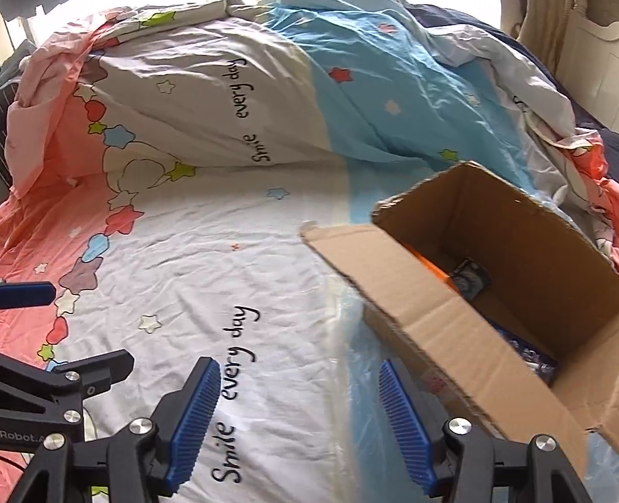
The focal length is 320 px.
Question: Pixel (97,407) closer than the cardboard box at (492,337)? Return JSON.
Answer: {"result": false}

Question: Estimate the distance that separates pixel (402,404) and the cardboard box at (492,337). In centimetres, please. Return JSON.
Answer: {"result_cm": 11.3}

Question: Would pixel (357,336) be farther from the viewpoint than pixel (536,431)? Return JSON.
Answer: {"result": true}

Question: I want to know how far pixel (97,407) is from pixel (465,239). In centimetres, please. Return JSON.
Answer: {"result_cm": 50.9}

Question: How long would a straight line from pixel (552,343) to pixel (536,431) be? In centimetres, please. Return JSON.
Answer: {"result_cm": 27.2}

Question: Let me know the depth of pixel (445,312). In centimetres, please. Return JSON.
Answer: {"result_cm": 17.2}

Question: What is the distance between the camera and pixel (402,404)? In centimetres, please. Return JSON.
Answer: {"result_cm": 9.1}

